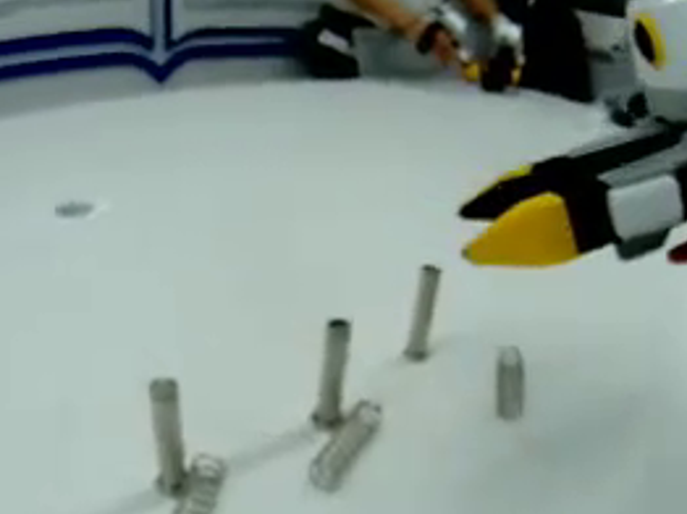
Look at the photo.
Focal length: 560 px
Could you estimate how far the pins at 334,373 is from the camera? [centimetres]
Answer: 25.5 cm.
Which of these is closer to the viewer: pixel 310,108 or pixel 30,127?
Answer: Pixel 30,127.
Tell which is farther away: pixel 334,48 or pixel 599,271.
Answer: Pixel 334,48.
